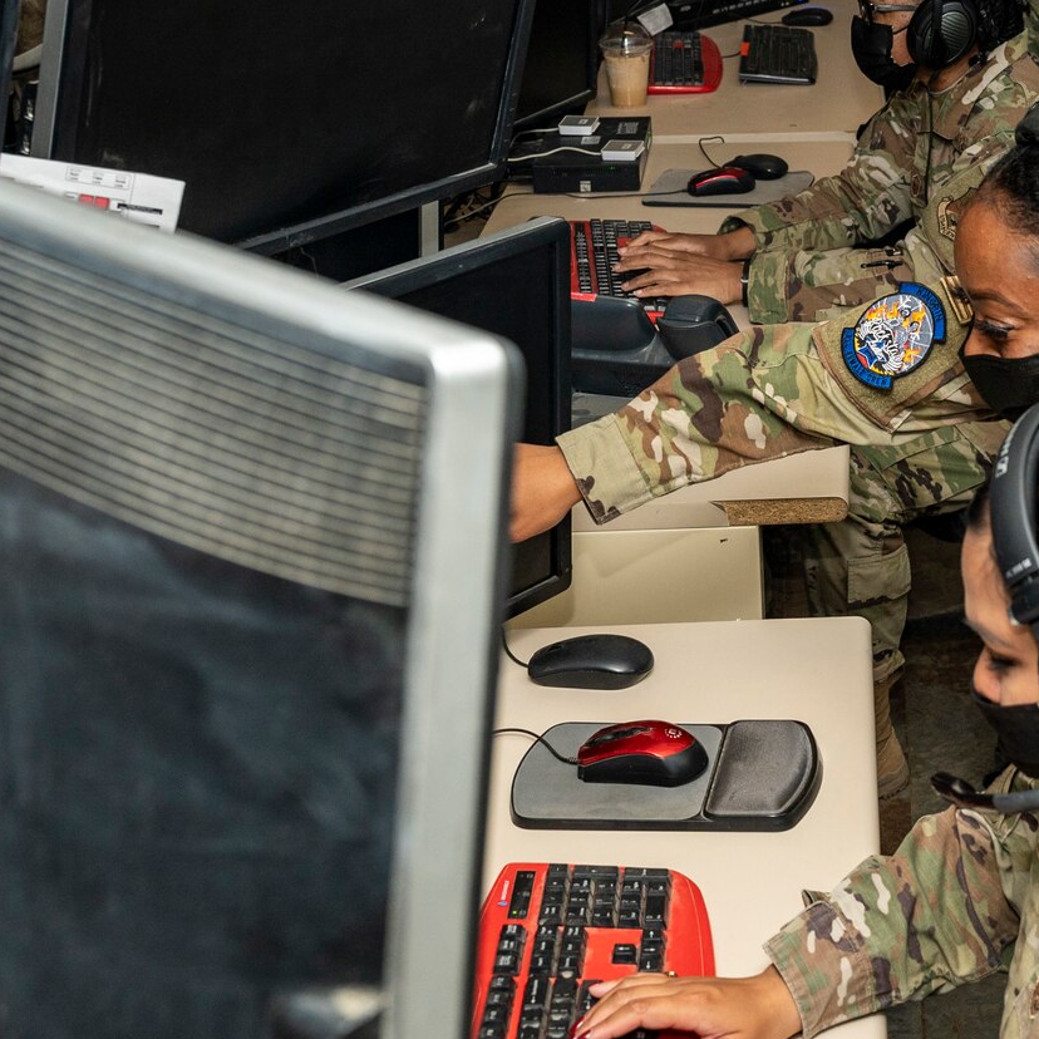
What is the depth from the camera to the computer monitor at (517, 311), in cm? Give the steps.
Edges: (404, 262), (567, 588)
Real span parallel to the image plane ≈ 31.8 cm
Span in the image = √((567 − 404)² + (588 − 262)²) = 364 px
Focal length ≈ 2050 px
Distance = focal length × real span / span in the image = 2050 × 31.8 / 364 = 179.1 cm
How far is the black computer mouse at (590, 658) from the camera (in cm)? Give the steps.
Edges: (528, 662), (653, 662)
Real span parallel to the image plane ≈ 11.1 cm
Span in the image = 653 − 528 = 125 px
Distance = focal length × real span / span in the image = 2050 × 11.1 / 125 = 182.0 cm
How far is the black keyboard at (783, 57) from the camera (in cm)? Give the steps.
Edges: (738, 58), (817, 58)
Real span parallel to the image plane ≈ 15.9 cm
Span in the image = 817 − 738 = 79 px
Distance = focal length × real span / span in the image = 2050 × 15.9 / 79 = 412.6 cm
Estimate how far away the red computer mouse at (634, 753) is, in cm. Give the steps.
Edges: (576, 753), (708, 760)
Real span parallel to the image plane ≈ 10.6 cm
Span in the image = √((708 − 576)² + (760 − 753)²) = 132 px
Distance = focal length × real span / span in the image = 2050 × 10.6 / 132 = 164.6 cm
